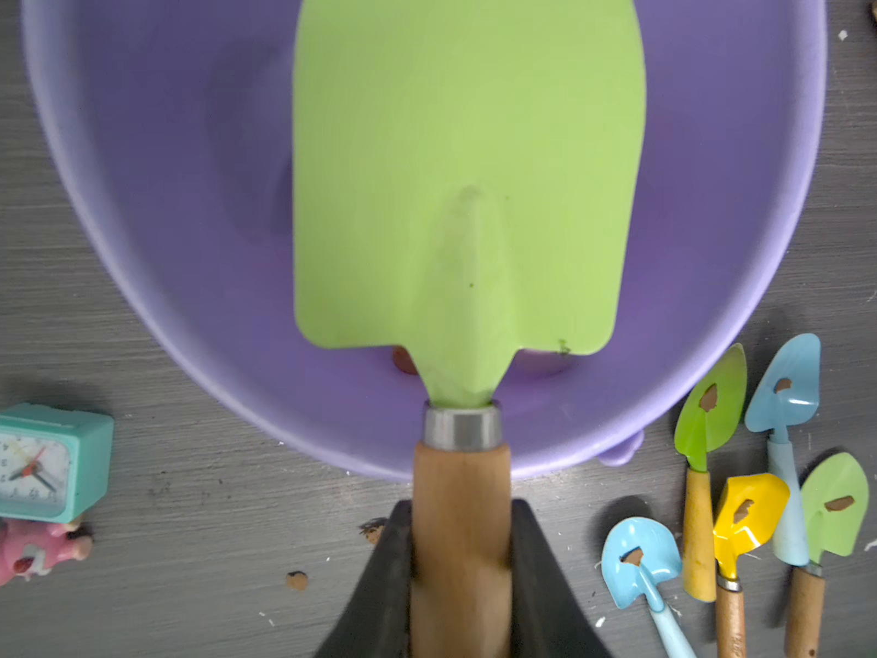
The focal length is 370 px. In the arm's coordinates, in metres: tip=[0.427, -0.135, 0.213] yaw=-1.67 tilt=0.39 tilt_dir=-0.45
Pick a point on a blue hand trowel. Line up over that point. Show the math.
Blue hand trowel: pixel (640, 551)
Spot straight below the gripper: (455, 524)
Offset right in the image ≈ 0.197 m
Offset up in the image ≈ -0.174 m
Image right, in the arm's axes = (cos(yaw), sin(yaw)) = (cos(-1.67), sin(-1.67)) = (-0.099, -0.995)
Image up, in the arm's axes = (-sin(yaw), cos(yaw)) = (0.995, -0.099)
Move = offset right · image right + offset up · image up = 0.197 · (-0.099, -0.995) + (-0.174) · (0.995, -0.099) = (-0.193, -0.179) m
New position = tip + move = (0.427, -0.135) + (-0.193, -0.179) = (0.234, -0.314) m
Distance to move = √((-0.193)² + (-0.179)²) = 0.263 m
Lined up before the move (within 0.02 m)? 0.263 ≥ 0.02, so no
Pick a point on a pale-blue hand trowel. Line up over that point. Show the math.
Pale-blue hand trowel: pixel (782, 405)
Spot straight below the gripper: (455, 524)
Offset right in the image ≈ 0.326 m
Offset up in the image ≈ -0.050 m, after correcting for the viewing angle (in raw pixels, the point is above the landing spot)
Image right, in the arm's axes = (cos(yaw), sin(yaw)) = (cos(-1.67), sin(-1.67)) = (-0.099, -0.995)
Image up, in the arm's axes = (-sin(yaw), cos(yaw)) = (0.995, -0.099)
Move = offset right · image right + offset up · image up = 0.326 · (-0.099, -0.995) + (-0.050) · (0.995, -0.099) = (-0.082, -0.319) m
New position = tip + move = (0.427, -0.135) + (-0.082, -0.319) = (0.345, -0.454) m
Distance to move = √((-0.082)² + (-0.319)²) = 0.329 m
Lined up before the move (within 0.02 m)? 0.329 ≥ 0.02, so no
